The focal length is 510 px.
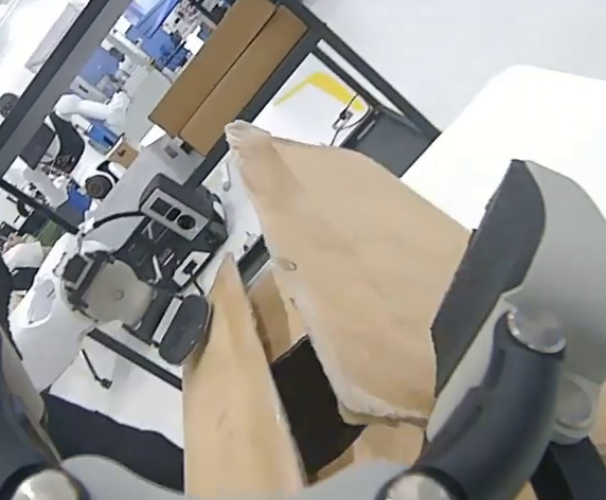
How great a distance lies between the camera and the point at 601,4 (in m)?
1.273

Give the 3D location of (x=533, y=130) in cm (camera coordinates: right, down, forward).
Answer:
(23.4, -11.7, 52.5)

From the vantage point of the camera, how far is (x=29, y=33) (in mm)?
4549

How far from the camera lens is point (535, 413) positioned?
7.4 cm

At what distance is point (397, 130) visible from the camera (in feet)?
3.473

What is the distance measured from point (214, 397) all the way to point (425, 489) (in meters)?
0.327

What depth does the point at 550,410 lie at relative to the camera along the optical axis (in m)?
0.076

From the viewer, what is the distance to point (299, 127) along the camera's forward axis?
2321 millimetres

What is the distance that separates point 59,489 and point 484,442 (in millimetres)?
51

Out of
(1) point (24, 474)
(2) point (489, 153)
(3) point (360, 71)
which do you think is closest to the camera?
(1) point (24, 474)

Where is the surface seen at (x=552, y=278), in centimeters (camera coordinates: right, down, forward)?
(3.7, 0.4, 8.2)

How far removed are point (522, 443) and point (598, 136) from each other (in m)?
0.470

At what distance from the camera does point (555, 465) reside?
3.47 inches

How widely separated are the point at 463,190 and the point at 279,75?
0.425m

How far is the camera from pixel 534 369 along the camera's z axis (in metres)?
0.077

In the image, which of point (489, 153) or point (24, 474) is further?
point (489, 153)

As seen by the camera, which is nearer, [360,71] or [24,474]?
[24,474]

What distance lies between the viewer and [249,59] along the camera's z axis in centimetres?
83.9

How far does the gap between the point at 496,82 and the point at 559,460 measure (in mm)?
588

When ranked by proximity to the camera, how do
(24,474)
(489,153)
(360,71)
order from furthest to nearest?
1. (360,71)
2. (489,153)
3. (24,474)

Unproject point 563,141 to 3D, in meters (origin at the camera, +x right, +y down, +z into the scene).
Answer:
(0.244, -0.098, 0.489)
